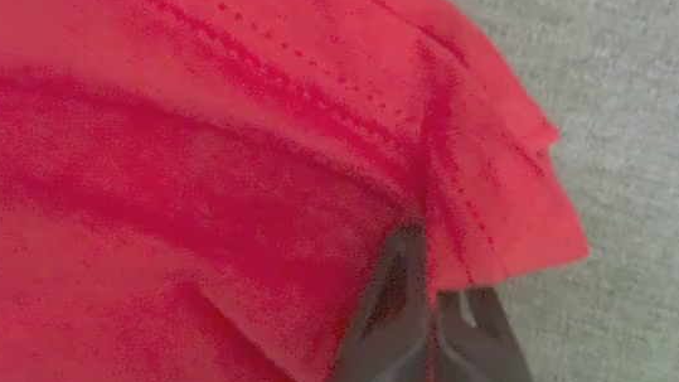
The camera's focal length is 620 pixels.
If I'm looking through this camera, how far away is the surface at <362, 140>?
9.6 centimetres
Say the depth of the surface at <646, 126>.
9.5 centimetres
What is the distance between the surface at <490, 24> and the surface at <668, 208>, measured point to point?
4.1 centimetres
